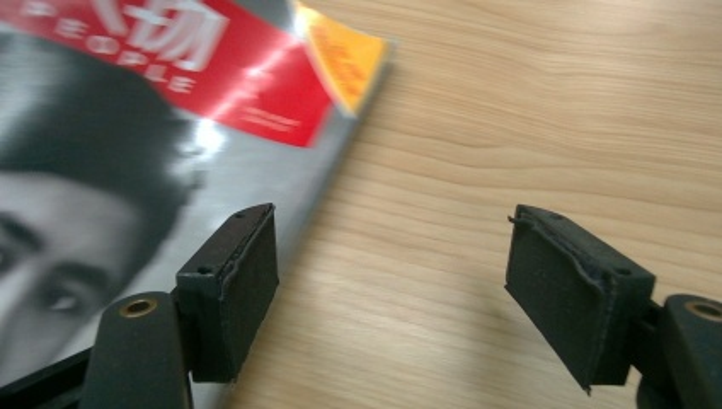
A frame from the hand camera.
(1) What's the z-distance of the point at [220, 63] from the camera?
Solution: About 15.0 centimetres.
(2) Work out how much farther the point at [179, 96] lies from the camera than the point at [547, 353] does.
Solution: About 4.0 centimetres.
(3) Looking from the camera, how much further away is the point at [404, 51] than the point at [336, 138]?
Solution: About 3.1 centimetres.
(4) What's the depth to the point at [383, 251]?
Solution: About 12.5 centimetres.
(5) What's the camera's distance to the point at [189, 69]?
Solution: About 14.8 centimetres.
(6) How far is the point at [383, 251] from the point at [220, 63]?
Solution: About 10.1 centimetres.
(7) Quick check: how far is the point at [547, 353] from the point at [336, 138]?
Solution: About 10.2 centimetres.
